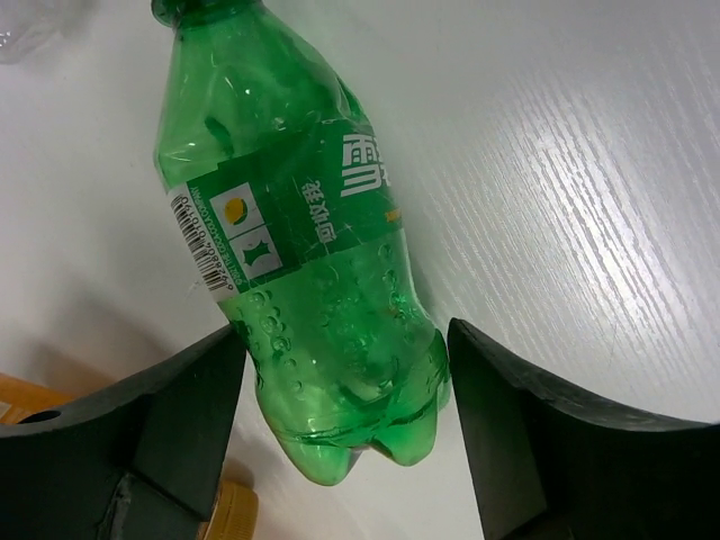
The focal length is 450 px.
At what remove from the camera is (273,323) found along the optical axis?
4.66 inches

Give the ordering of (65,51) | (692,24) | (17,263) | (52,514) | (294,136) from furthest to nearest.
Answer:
(17,263) > (65,51) > (692,24) > (294,136) > (52,514)

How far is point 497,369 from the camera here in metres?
0.100

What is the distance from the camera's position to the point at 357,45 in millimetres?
148

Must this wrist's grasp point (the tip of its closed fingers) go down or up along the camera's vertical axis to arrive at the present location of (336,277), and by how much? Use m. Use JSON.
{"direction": "up", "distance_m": 0.018}

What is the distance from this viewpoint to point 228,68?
11.2 cm

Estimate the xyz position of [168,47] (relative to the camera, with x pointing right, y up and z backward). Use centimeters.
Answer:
(-6.9, 8.0, -15.6)

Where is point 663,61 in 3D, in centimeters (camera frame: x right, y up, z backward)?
(9.5, 6.7, -13.9)

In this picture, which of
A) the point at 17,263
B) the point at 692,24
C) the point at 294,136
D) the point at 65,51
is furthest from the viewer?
the point at 17,263

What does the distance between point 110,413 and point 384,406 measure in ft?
0.230

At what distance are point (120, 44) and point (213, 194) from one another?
91 millimetres

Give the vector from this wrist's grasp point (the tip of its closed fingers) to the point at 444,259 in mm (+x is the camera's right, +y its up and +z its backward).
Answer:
(35, 24, -14)

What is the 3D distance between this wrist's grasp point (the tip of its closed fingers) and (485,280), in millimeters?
55

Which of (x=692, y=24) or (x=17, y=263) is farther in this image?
(x=17, y=263)

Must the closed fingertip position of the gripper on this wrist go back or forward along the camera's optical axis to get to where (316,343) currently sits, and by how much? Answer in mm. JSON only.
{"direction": "back", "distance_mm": 31}

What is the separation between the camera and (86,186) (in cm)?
17.4

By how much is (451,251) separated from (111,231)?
13.4cm

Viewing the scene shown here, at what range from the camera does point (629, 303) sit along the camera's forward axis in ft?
0.522

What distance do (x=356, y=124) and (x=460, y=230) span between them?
59 millimetres

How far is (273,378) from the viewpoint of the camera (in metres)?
0.122

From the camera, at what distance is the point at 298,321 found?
4.64 inches

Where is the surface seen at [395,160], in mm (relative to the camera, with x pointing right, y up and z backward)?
(12, 40, -156)

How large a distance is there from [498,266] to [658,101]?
0.239 ft

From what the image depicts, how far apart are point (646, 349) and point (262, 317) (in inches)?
5.50

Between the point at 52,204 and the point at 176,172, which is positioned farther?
the point at 52,204

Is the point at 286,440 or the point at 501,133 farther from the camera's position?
the point at 501,133

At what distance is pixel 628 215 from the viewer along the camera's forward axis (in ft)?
0.498
